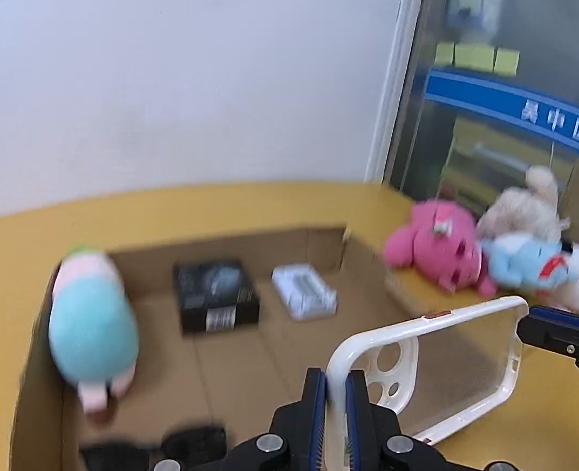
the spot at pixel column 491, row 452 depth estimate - 10.1 inches
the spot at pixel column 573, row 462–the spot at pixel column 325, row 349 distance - 14.4 inches
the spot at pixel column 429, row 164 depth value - 40.0 inches
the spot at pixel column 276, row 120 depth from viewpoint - 35.8 inches
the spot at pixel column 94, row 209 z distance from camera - 27.9 inches
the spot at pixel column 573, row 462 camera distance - 8.7 inches
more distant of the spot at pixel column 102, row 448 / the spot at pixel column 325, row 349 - the spot at pixel column 325, row 349
